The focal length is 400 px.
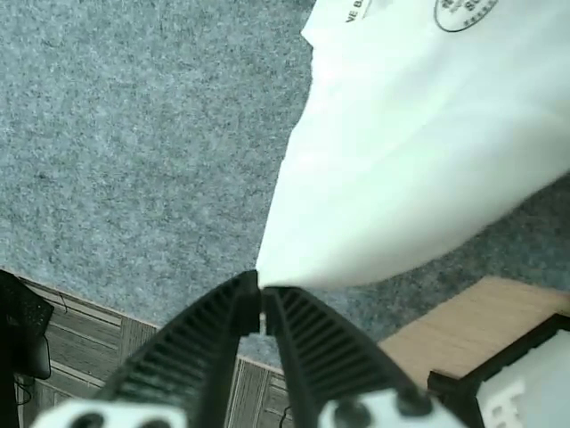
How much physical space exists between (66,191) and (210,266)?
109 mm

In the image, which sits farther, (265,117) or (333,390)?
(265,117)

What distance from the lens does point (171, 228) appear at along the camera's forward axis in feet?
0.806

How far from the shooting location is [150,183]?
0.243m

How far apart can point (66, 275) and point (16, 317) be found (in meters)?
1.370

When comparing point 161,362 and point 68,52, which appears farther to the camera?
point 68,52

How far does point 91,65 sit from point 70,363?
1433mm

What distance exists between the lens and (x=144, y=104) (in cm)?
23.2

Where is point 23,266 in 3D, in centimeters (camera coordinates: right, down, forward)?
(-18.6, 3.7, 28.9)

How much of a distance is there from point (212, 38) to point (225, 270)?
12.9 cm

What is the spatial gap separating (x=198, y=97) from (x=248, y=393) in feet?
3.470

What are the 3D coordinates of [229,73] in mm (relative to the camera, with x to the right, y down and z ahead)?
(-29, -75, 214)

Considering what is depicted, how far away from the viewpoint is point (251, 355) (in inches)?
9.84

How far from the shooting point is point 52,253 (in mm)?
278

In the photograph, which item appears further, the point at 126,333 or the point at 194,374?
the point at 126,333

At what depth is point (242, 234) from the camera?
233 mm

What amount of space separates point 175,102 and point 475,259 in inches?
7.03

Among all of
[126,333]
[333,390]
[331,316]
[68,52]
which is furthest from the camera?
[126,333]

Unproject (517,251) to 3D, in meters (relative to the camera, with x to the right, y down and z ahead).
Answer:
(0.109, 0.017, 0.188)

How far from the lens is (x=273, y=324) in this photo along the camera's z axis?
0.121m

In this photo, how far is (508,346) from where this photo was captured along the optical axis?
8.26 inches

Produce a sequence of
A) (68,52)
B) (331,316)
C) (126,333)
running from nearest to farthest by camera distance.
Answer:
1. (331,316)
2. (68,52)
3. (126,333)

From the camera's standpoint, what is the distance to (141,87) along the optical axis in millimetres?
231
